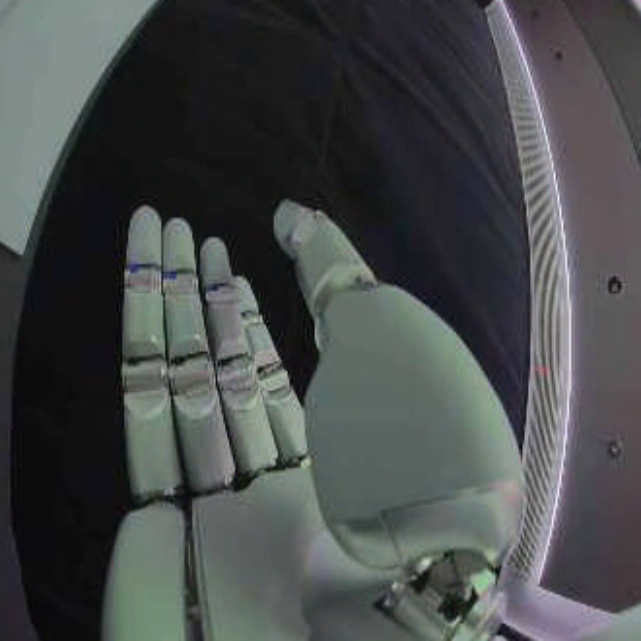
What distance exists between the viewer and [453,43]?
1107 mm

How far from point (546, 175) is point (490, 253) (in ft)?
3.46

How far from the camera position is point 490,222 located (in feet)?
3.51

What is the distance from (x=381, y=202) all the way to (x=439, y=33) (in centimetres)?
115.2

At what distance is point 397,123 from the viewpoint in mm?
775

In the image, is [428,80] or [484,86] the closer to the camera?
[428,80]

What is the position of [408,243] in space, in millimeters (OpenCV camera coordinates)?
(268, -187, 763)

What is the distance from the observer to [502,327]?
1.07 metres

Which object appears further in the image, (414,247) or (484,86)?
(484,86)

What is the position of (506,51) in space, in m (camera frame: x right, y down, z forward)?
(1.671, -1.947, 1.533)

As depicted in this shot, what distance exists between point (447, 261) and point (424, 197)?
0.20 m

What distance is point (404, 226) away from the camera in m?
0.76

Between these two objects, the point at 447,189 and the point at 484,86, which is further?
the point at 484,86

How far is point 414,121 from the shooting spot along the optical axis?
82.4cm

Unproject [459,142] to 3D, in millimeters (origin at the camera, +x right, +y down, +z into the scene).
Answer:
(621, -638, 982)

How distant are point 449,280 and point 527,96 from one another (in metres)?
1.89

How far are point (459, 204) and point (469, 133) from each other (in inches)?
16.49

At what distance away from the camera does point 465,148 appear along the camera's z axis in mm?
1004

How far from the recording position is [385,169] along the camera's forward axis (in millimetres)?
734

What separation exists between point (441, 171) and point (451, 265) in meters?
0.30

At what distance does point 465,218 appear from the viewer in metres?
0.94
